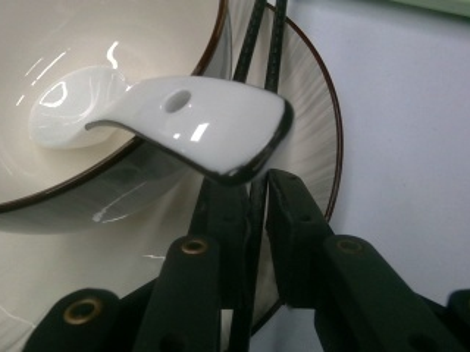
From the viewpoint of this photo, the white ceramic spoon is 2.0 inches away.
